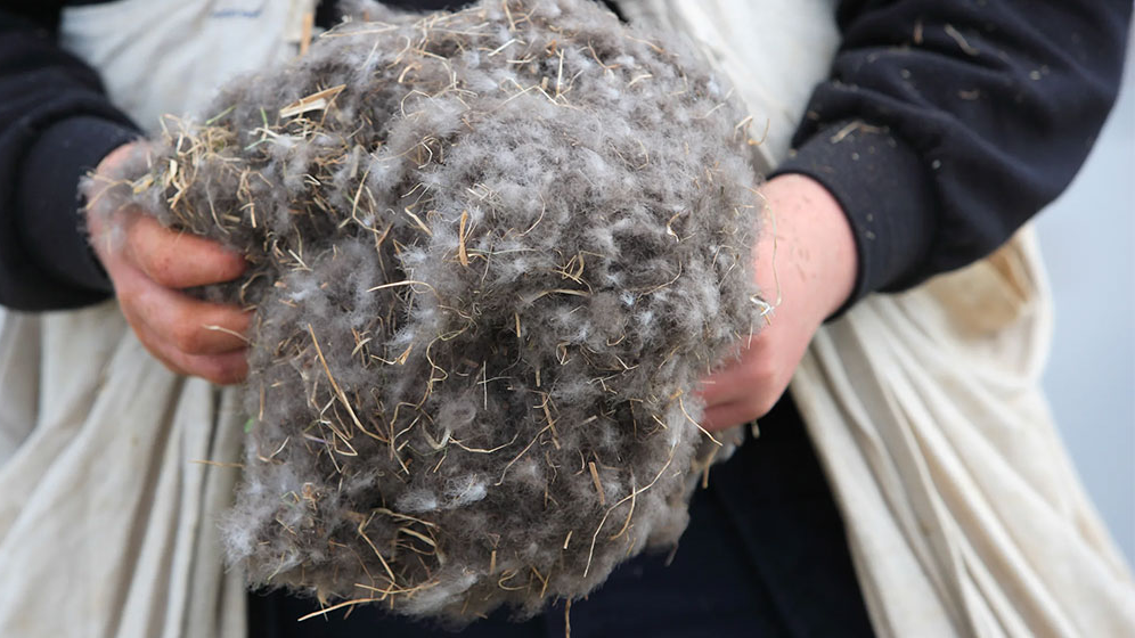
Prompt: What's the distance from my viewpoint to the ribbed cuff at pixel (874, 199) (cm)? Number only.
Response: 58.7

